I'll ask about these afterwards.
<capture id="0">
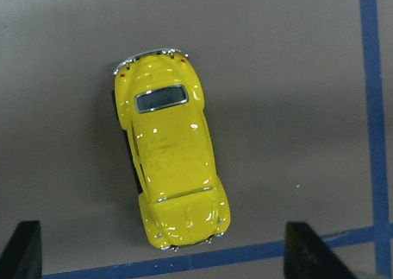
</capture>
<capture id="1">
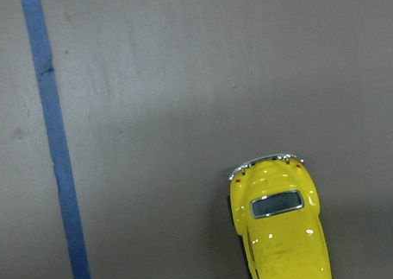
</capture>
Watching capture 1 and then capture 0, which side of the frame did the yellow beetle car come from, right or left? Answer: Right.
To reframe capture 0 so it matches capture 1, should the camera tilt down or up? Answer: Up.
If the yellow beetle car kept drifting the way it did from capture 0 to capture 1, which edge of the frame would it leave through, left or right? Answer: Right.
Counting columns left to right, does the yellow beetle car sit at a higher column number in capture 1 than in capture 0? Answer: Yes.
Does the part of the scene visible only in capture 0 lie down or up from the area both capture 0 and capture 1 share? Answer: Down.
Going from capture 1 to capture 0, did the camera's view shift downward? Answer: Yes.
